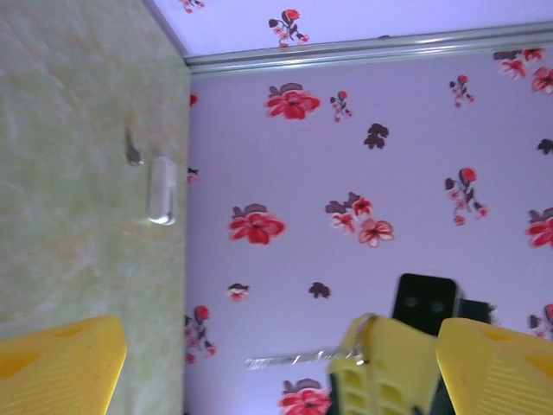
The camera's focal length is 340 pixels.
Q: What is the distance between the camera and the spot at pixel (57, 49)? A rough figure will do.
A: 14 in
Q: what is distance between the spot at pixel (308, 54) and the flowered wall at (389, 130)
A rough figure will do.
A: 9 in
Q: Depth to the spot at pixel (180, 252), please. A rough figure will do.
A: 25 in
